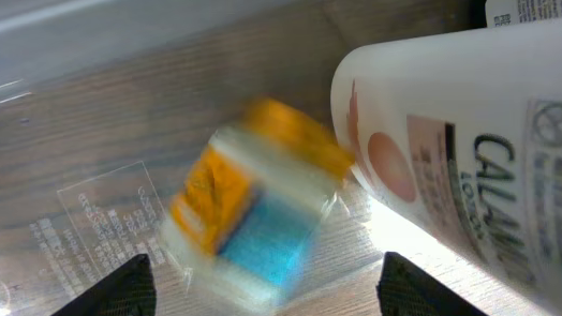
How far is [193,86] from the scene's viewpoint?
121 millimetres

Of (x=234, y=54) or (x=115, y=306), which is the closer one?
(x=115, y=306)

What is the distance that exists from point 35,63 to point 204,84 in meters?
0.053

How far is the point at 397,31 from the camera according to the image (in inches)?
5.37

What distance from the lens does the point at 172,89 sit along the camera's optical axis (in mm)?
119

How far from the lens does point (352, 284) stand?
157mm

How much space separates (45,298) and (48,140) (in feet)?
0.191

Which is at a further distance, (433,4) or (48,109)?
(433,4)

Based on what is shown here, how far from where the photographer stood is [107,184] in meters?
0.120

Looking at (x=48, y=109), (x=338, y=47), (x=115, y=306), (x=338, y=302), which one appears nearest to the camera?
(x=115, y=306)

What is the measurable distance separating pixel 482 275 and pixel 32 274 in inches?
7.74

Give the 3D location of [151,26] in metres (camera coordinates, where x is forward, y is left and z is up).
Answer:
(0.113, 0.043, 0.044)

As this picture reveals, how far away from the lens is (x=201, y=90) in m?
0.122

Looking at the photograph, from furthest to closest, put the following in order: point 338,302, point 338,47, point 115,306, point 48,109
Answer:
1. point 338,302
2. point 338,47
3. point 48,109
4. point 115,306

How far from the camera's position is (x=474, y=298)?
177mm

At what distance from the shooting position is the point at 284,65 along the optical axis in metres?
0.128

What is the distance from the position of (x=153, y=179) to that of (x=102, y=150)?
20mm

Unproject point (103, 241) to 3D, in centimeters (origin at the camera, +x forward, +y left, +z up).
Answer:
(12.5, 6.4, -3.0)

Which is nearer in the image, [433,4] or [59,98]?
[59,98]

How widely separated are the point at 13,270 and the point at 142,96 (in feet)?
0.249

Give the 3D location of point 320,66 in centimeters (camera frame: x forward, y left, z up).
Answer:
(13.1, -1.5, 3.4)

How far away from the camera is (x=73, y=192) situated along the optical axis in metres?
0.118

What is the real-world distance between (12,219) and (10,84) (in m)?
0.045
